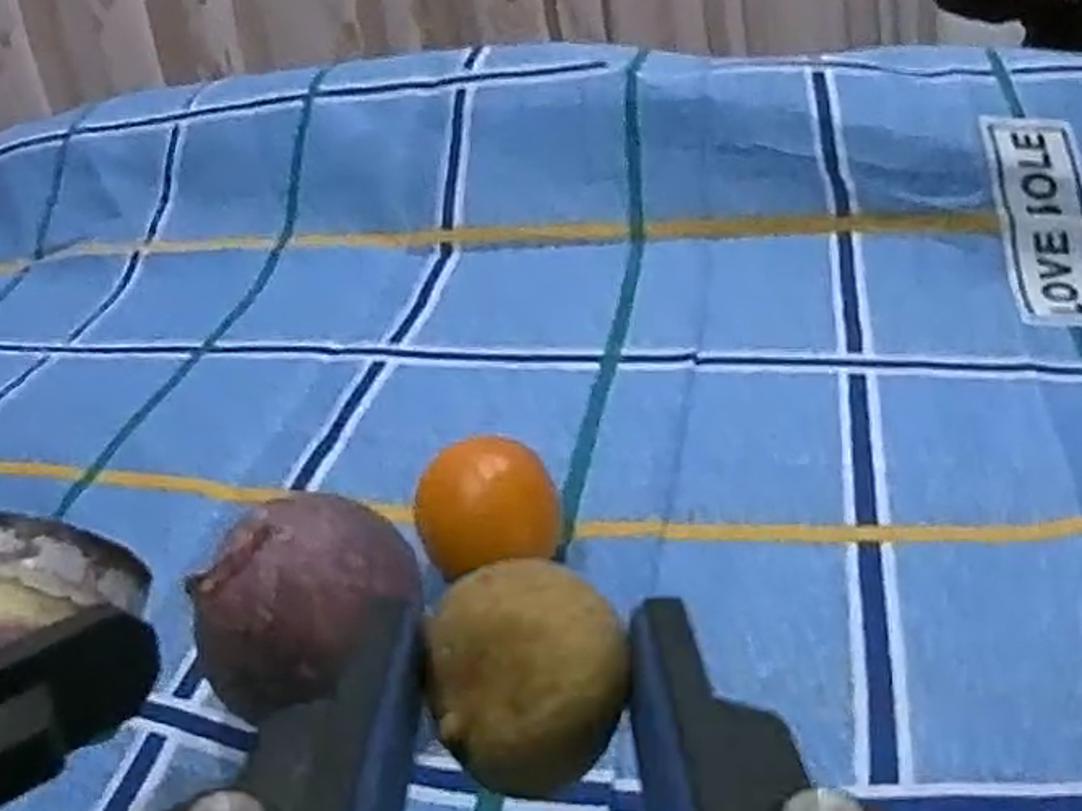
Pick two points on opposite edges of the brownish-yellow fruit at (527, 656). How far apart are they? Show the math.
True size: about 2.8 cm
Edges: (527, 558), (527, 797)
Apparent size = 797 - 558 = 239 px
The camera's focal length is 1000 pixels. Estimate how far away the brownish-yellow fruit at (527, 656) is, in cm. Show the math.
Depth = focal length * true size / apparent size = 1000 * 2.8 / 239 = 11.7 cm
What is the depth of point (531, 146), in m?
0.397
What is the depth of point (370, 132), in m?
0.429
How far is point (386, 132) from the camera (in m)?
0.426
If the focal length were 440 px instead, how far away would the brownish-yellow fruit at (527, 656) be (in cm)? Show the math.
Depth = focal length * true size / apparent size = 440 * 2.8 / 239 = 5.2 cm
